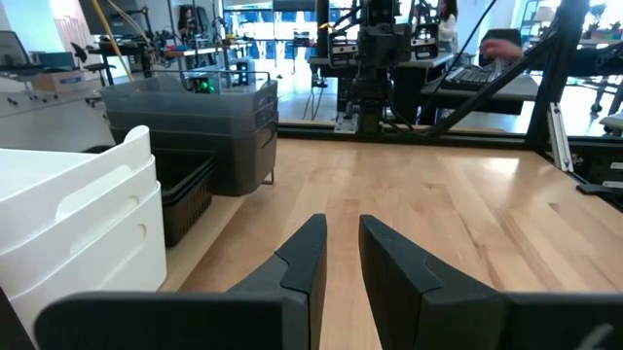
The white basket at (120,263) sideways from the fingers: how far? I need it in cm. Use signs: + is right.
Answer: -13.4
Compute the depth of the white basket at (120,263) in camera coordinates. I need it in cm.
Answer: 20.0
Looking at the wrist camera feed, what's the up/down separation between the white basket at (120,263) and the gripper's pointing line? I need it in cm. Positive means up.
Answer: -6.4
